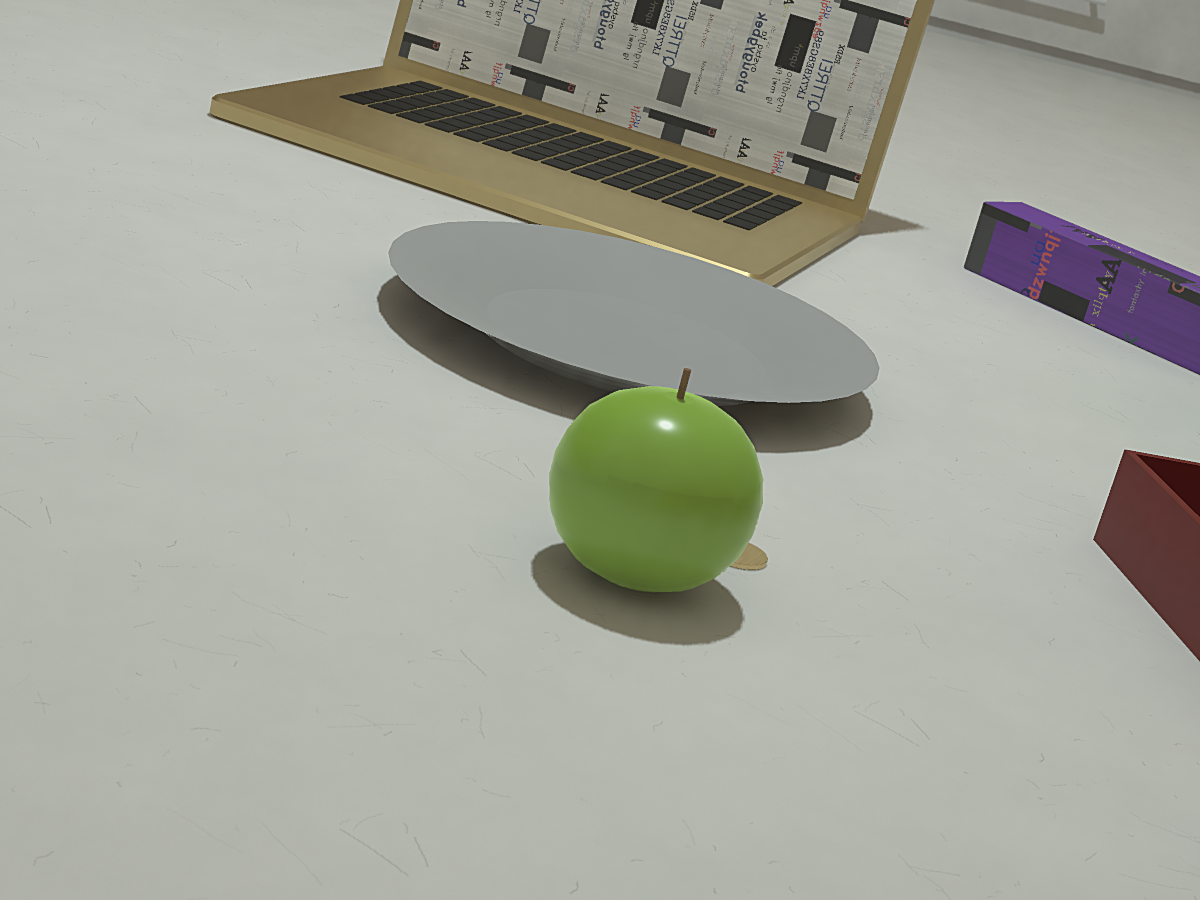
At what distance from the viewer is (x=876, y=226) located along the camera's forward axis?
1.320 m

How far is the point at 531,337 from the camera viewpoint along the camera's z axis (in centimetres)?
91.7

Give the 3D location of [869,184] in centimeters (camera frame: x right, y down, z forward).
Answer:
(16.4, -16.2, 127.4)

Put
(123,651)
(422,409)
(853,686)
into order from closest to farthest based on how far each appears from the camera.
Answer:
1. (123,651)
2. (853,686)
3. (422,409)

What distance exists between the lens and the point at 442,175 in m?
1.129

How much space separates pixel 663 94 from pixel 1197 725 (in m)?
0.701

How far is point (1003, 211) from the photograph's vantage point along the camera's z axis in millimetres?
1243

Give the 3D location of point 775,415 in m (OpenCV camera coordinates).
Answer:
(0.076, -0.015, 0.909)

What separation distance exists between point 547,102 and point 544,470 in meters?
0.598

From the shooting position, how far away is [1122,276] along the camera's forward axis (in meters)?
1.188

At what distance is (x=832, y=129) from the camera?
4.189 ft

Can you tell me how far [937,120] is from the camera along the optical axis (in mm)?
1774

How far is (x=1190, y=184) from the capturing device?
1.776 metres

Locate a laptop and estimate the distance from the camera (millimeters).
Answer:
(627, 116), 1317 millimeters

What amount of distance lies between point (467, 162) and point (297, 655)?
60.8cm

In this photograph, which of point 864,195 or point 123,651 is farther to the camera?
point 864,195

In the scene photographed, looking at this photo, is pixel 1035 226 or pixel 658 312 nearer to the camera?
pixel 658 312

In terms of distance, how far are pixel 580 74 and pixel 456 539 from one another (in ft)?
2.228
